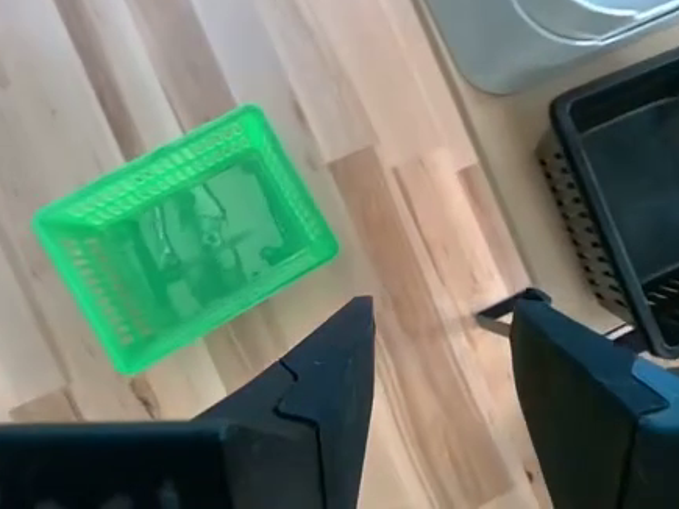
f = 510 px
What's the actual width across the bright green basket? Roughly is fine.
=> 152mm.
